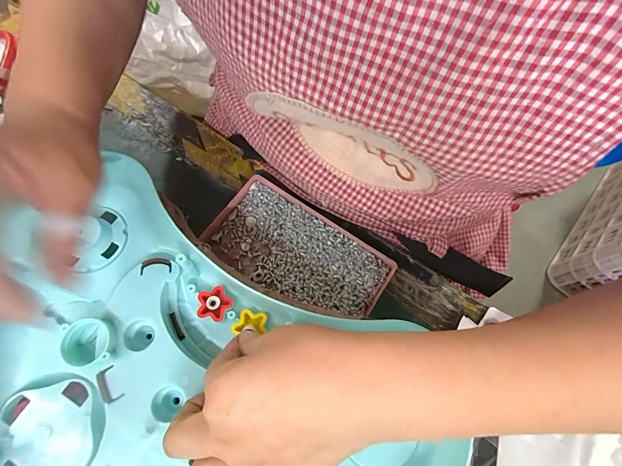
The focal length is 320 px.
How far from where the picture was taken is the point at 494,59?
11.9 cm

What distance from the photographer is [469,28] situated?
0.386 feet

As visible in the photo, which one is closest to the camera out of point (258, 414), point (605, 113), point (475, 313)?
point (605, 113)

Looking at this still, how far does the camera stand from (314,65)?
15.1 cm

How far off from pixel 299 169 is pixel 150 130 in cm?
19.7

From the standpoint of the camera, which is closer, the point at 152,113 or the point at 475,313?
the point at 475,313

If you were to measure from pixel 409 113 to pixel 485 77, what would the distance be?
0.101 ft

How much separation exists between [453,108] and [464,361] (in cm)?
10.8

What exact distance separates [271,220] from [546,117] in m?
0.223

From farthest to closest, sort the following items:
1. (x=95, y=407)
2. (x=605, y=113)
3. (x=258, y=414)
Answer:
(x=95, y=407) > (x=258, y=414) > (x=605, y=113)

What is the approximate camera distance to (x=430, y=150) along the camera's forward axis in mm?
158

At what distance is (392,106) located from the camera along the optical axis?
14.5 centimetres

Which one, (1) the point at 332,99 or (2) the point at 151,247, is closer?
(1) the point at 332,99

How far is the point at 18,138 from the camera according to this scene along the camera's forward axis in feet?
0.494

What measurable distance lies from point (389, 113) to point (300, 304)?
185 millimetres

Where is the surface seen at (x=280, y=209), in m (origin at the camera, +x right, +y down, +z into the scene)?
(-0.029, -0.022, 0.309)

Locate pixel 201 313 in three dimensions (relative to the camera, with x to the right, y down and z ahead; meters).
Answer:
(-0.083, 0.061, 0.245)

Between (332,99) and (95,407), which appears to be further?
(95,407)

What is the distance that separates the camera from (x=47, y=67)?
20.2cm

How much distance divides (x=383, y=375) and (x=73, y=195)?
0.565 feet

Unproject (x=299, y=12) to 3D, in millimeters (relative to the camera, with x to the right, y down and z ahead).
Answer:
(-5, -95, 140)

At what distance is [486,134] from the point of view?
0.141 m

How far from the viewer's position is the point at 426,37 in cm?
12.6
